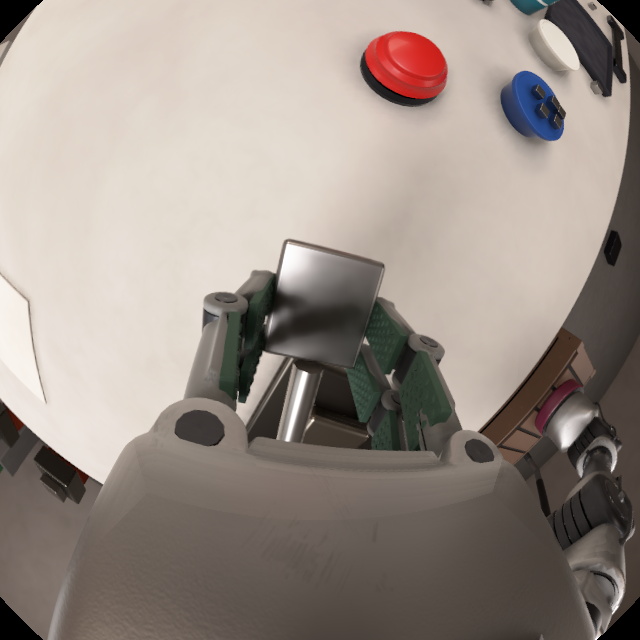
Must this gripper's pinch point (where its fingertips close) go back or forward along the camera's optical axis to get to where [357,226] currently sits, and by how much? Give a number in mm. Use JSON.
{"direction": "forward", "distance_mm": 164}

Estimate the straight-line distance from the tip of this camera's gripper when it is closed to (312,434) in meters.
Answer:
0.277

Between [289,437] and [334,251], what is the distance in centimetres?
10.4

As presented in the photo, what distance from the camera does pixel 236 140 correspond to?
24.0 centimetres

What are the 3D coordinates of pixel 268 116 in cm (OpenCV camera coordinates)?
(-6.1, -24.0, 23.0)

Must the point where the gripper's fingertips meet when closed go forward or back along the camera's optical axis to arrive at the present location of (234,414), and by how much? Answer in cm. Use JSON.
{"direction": "back", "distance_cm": 8.8}

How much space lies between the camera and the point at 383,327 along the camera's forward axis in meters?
0.114

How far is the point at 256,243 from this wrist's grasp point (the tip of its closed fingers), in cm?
21.0

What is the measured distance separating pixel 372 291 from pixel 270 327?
0.054 meters

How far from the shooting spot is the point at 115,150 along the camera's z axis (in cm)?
21.9

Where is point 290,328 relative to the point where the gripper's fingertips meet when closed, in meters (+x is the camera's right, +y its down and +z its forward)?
(-0.012, -0.006, -0.002)

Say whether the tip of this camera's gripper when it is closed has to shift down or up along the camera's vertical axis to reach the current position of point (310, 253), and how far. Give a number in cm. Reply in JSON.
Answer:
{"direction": "up", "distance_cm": 4.1}

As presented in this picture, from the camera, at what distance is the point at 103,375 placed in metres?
0.369

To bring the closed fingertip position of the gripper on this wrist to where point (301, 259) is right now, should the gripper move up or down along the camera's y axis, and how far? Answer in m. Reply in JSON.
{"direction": "up", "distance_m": 0.038}

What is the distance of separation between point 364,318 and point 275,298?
4.5 cm

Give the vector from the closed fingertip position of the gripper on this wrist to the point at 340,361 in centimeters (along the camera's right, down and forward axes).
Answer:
(1.3, 1.2, 0.5)

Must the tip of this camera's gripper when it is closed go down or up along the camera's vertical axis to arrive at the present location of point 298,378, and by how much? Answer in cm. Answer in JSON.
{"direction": "down", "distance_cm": 1.9}

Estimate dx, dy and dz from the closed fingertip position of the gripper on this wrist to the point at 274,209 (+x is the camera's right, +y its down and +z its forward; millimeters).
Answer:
(-51, -141, 151)

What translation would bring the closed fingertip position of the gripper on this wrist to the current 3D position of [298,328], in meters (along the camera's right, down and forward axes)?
(-0.008, -0.006, -0.002)

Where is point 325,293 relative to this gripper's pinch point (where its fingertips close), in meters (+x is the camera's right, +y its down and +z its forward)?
(0.005, -0.023, -0.006)
